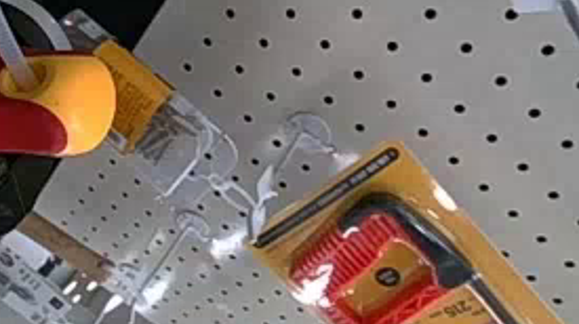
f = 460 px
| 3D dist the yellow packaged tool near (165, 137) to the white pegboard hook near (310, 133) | 12.2 centimeters. |
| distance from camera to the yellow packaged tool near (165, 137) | 23.4 centimeters. |
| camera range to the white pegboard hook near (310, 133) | 32.3 centimeters. |
